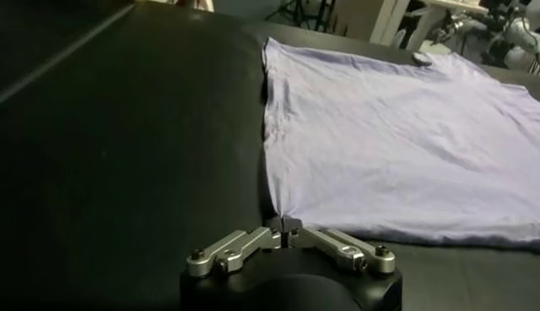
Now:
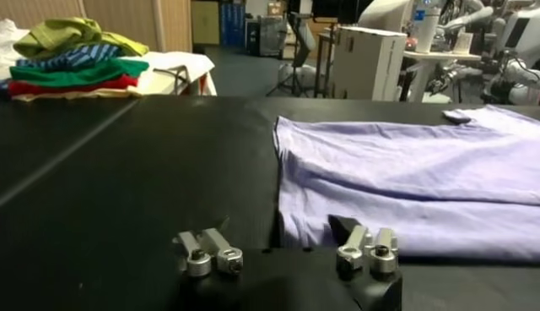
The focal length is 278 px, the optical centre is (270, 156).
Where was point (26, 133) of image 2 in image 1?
[24, 23]
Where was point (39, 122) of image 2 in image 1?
[34, 14]
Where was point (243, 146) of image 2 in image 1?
[235, 67]
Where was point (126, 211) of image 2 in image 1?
[131, 108]
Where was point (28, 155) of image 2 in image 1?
[32, 46]
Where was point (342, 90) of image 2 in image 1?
[344, 25]
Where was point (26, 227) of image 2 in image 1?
[48, 109]
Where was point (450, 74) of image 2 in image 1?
[456, 25]
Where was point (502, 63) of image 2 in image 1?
[507, 21]
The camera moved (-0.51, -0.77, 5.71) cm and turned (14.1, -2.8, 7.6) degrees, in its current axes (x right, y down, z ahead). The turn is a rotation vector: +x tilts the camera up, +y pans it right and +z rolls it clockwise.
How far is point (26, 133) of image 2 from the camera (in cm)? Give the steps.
In image 1: (24, 23)
Lens distortion: small
Without the rotation = (24, 23) rotated by (-14.1, 2.8, -7.6) degrees = (53, 131)
Disparity in x = 53 - 26 = 27 px
Pixels from centre = 53 - 270 = -217 px
Depth = (focal length * move right - pixels from centre * move ahead) / disparity = (278 * (-0.51) - (-217) * 5.71) / 27 = (-141.78 - (-1239.07)) / 27 = 1097.29 / 27 = 40.6 cm
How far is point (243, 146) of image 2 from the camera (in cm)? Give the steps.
In image 1: (235, 67)
Lens distortion: small
Without the rotation = (235, 67) rotated by (-14.1, 2.8, -7.6) degrees = (244, 143)
Disparity in y = 143 - 146 = -3 px, too small to triangulate
Depth ~ 38.7 cm
